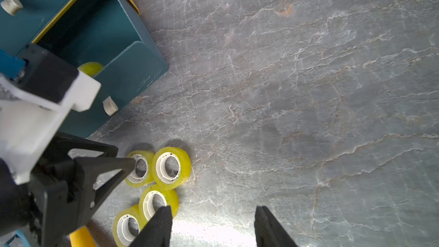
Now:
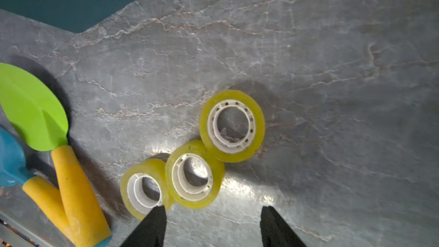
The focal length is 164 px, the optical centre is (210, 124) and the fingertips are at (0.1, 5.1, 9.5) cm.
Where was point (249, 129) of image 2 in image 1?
[180, 166]
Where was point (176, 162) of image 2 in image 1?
[144, 200]
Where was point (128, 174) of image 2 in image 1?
[117, 219]
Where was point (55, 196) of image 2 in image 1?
out of view
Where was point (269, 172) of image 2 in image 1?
[203, 190]
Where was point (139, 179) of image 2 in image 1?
[125, 221]
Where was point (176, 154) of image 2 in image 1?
[144, 195]
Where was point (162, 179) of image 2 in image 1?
[138, 214]
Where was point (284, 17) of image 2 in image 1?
[189, 104]
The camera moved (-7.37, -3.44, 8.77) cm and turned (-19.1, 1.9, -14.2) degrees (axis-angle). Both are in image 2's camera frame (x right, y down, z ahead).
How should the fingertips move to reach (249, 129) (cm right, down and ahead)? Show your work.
Same point in image 1: (180, 166)
Lens distortion: small
Corrected for the turn = (180, 166) rotated by (19.1, -1.9, 14.2) degrees = (172, 102)
Shift in x = 172 - 249 = -77 px
Pixels from centre = 172 - 210 = -38 px
Depth = (focal length · move right - pixels from centre · move ahead) / shift = (164 · (-7.37) - (-38) · 8.77) / (-77) = (-1208.68 - (-333.26)) / (-77) = -875.42 / (-77) = 11.4 cm
Right of the camera = (x - centre x) · depth / focal length = (249 - 210) · 11.4 / 164 = 2.7 cm
Down from the camera = (y - centre y) · depth / focal length = (129 - 124) · 11.4 / 164 = 0.3 cm
Offset = (right, down, depth) - fingertips = (2.7, 0.3, 11.4) - (0.1, 5.1, 9.5) = (2.6, -4.8, 1.9) cm
If I closed now, would that point be between the fingertips? no
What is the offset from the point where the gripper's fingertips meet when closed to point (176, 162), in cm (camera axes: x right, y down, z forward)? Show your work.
Same point in image 1: (144, 200)
Lens distortion: small
Corrected for the turn = (144, 200) rotated by (19.1, -1.9, 14.2) degrees = (134, 124)
Shift in x = 134 - 176 = -42 px
Pixels from centre = 134 - 210 = -76 px
Depth = (focal length · move right - pixels from centre · move ahead) / shift = (164 · (-7.37) - (-76) · 8.77) / (-42) = (-1208.68 - (-666.52)) / (-42) = -542.16 / (-42) = 12.9 cm
Right of the camera ≈ -2.7 cm
Down from the camera ≈ 2.8 cm
Offset = (right, down, depth) - fingertips = (-2.7, 2.8, 12.9) - (0.1, 5.1, 9.5) = (-2.8, -2.3, 3.4) cm
If I closed now, would that point be between the fingertips? no
